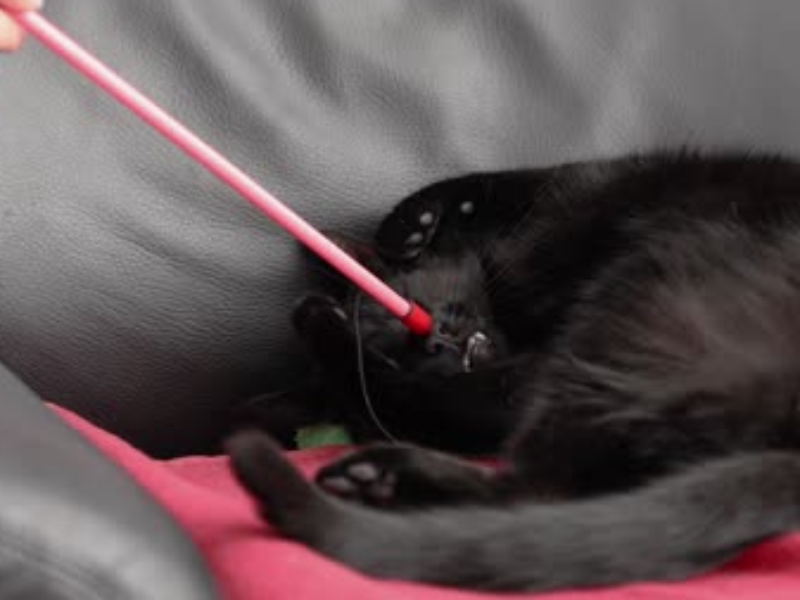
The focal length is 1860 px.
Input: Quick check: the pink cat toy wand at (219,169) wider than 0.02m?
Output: No
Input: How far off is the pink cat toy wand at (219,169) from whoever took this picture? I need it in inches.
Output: It's about 35.5in away.
